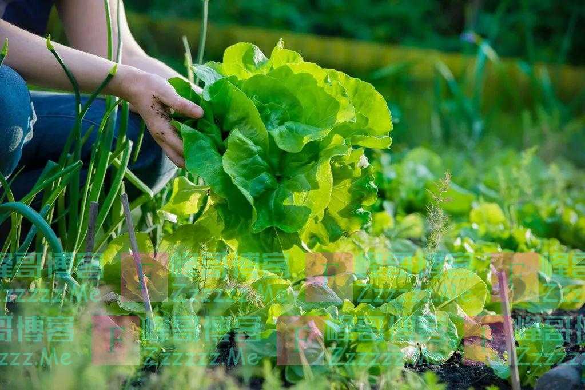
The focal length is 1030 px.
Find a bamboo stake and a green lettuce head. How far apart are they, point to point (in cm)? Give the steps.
Bamboo stake: pixel (137, 262), depth ≈ 134.5 cm
Green lettuce head: pixel (282, 147), depth ≈ 141.7 cm
Difference across the image ≈ 24.3 cm
Depth difference = 141.7 - 134.5 = 7.2 cm
Distance = √(difference across the image² + depth difference²) = √(24.3² + 7.2²) = 25.3 cm
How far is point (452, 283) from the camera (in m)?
1.522
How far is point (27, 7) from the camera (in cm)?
178.0
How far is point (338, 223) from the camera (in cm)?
153.5
